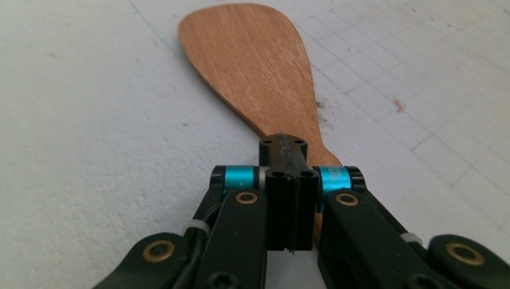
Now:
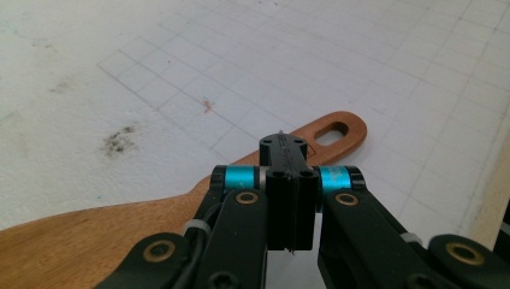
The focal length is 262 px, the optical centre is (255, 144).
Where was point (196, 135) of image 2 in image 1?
[393, 132]
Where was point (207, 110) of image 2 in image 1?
[399, 110]
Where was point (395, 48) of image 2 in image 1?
out of view
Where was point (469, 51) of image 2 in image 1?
out of view
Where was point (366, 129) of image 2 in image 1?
out of view
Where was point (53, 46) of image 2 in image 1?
[224, 0]
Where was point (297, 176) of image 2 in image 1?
on the gripper
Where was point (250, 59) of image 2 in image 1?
[435, 72]
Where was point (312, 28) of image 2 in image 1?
[495, 60]
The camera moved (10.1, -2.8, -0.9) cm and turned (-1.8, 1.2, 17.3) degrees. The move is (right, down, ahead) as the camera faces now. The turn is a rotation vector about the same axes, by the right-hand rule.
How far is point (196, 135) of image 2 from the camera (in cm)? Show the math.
Match in image 1: (393, 132)
Lens distortion: small
Corrected for the turn = (393, 132) rotated by (1.8, -1.2, -17.3) degrees = (376, 85)
Parallax in x = 376 − 196 = 180 px
Pixels from centre = 376 − 255 = 121 px
Depth = (focal length × move right − pixels from centre × move ahead) ÷ parallax = (262 × 10.1 − 121 × (-0.9)) ÷ 180 = (2646.2 − (-108.9)) ÷ 180 = 2755.1 ÷ 180 = 15.3 cm
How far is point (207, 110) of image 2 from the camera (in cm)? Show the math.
Match in image 1: (399, 110)
Lens distortion: small
Corrected for the turn = (399, 110) rotated by (1.8, -1.2, -17.3) degrees = (375, 62)
Parallax in x = 375 − 207 = 168 px
Pixels from centre = 375 − 255 = 120 px
Depth = (focal length × move right − pixels from centre × move ahead) ÷ parallax = (262 × 10.1 − 120 × (-0.9)) ÷ 168 = (2646.2 − (-108)) ÷ 168 = 2754.2 ÷ 168 = 16.4 cm
